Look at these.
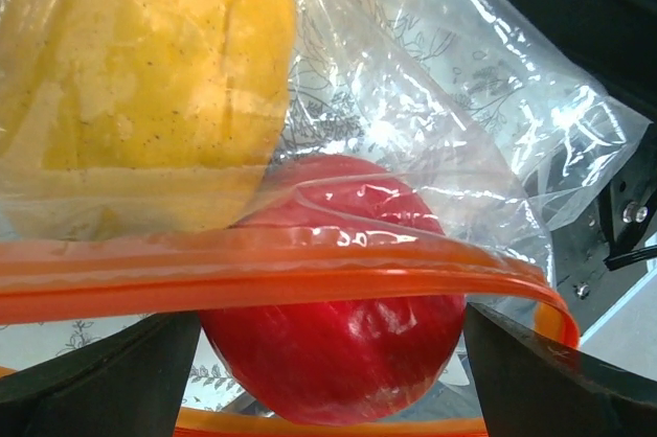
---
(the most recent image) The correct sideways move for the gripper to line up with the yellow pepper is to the left.
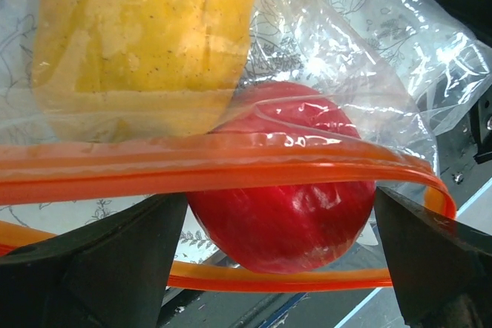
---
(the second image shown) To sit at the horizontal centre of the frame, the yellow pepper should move right.
